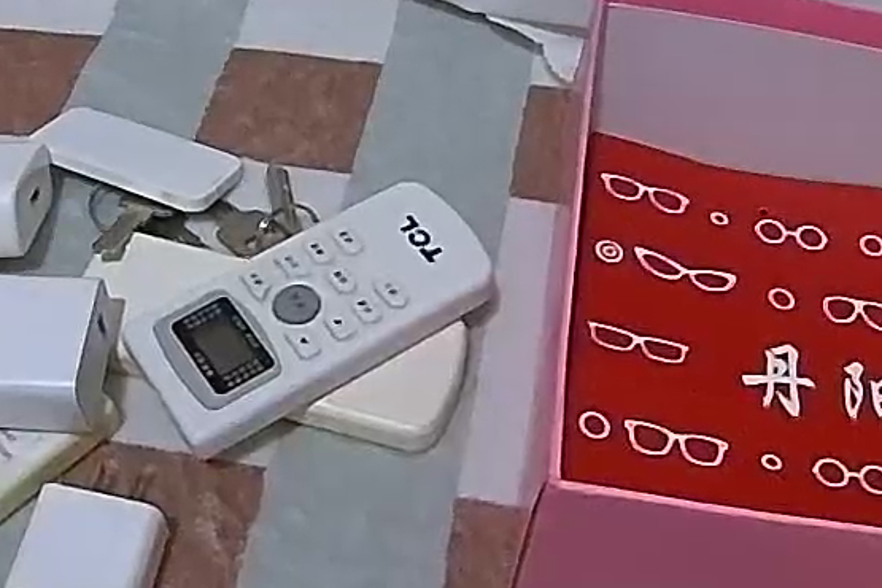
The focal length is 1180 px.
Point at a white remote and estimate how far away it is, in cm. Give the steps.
Position in the image: (347, 294)
Endpoints: (157, 392), (473, 234)
Apparent size = sqrt((473 - 157)**2 + (392 - 234)**2) = 353 px
Real size ~ 12.1 cm
Distance = focal length * real size / apparent size = 1180 * 12.1 / 353 = 40.4 cm
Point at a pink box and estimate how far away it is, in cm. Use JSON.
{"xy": [717, 72], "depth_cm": 40.6}
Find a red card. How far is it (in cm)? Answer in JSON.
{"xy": [823, 352], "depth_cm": 39.5}
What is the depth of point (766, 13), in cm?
38.4
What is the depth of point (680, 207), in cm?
42.5
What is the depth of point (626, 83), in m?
0.418
